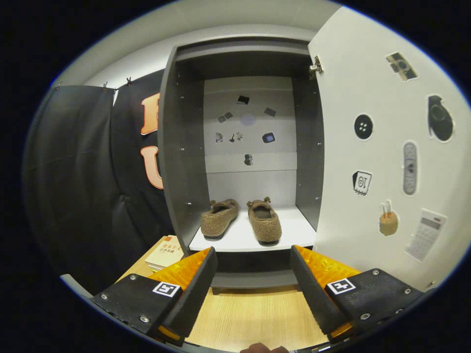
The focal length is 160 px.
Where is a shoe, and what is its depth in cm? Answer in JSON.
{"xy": [261, 211], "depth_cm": 47.4}
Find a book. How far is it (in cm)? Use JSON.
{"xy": [167, 254], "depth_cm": 53.5}
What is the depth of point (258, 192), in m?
0.607
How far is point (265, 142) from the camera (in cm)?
56.8
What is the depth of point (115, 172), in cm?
76.6
